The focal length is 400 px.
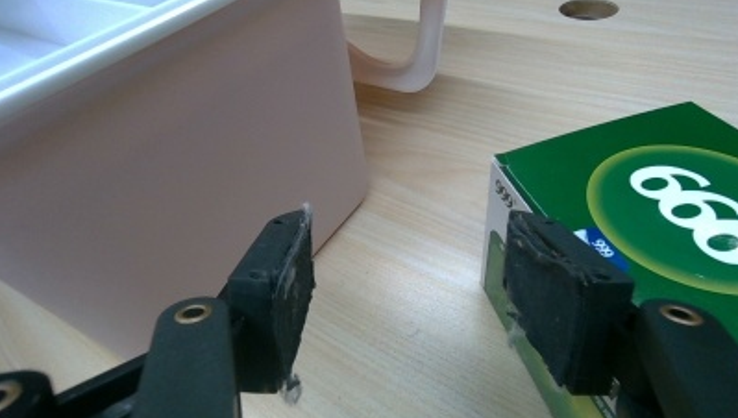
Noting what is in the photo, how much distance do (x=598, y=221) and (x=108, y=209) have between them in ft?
0.450

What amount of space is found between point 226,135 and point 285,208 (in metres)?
0.047

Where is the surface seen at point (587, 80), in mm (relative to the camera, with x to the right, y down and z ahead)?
(158, -93, 288)

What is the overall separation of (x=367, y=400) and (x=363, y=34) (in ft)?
1.111

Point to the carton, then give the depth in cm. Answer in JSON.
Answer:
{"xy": [657, 202], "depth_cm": 11.0}

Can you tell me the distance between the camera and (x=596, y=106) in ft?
0.873

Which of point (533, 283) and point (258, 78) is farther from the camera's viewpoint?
point (258, 78)

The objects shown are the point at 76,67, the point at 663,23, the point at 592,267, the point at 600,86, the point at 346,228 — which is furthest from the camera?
the point at 663,23

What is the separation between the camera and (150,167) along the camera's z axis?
0.121 metres

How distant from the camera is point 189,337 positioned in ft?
0.200

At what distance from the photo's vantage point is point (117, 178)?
113mm

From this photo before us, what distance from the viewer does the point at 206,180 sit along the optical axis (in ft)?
0.455

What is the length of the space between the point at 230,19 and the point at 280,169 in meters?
0.059

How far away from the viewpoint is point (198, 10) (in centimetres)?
11.5

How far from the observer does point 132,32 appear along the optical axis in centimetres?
10.3

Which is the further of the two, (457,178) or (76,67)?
(457,178)

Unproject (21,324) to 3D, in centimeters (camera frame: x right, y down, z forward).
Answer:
(-17.9, 5.9, 20.6)

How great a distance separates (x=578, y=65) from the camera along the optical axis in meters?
0.303
